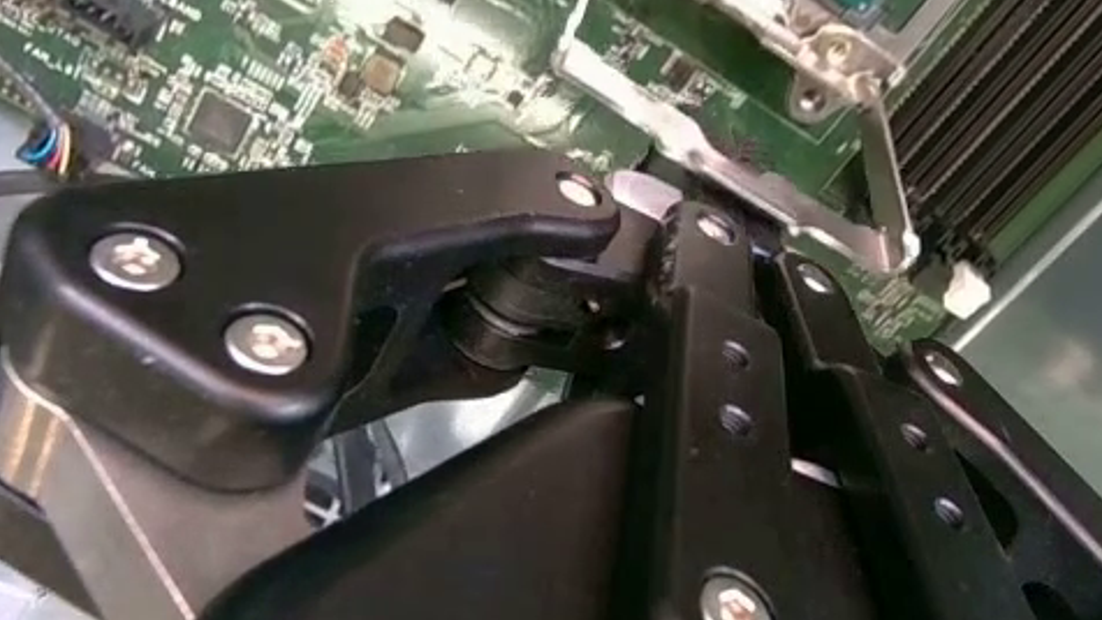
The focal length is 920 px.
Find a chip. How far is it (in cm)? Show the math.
Location: (218, 128)
Endpoints: (192, 111), (244, 137)
Size in pixels = sqrt((244 - 192)^2 + (137 - 111)^2) = 58 px
True size: about 1.2 cm
Distance = focal length * true size / size in pixels = 920 * 1.2 / 58 = 19.0 cm
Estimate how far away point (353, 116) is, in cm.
19.3
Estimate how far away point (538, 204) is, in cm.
11.0
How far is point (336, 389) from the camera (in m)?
0.070
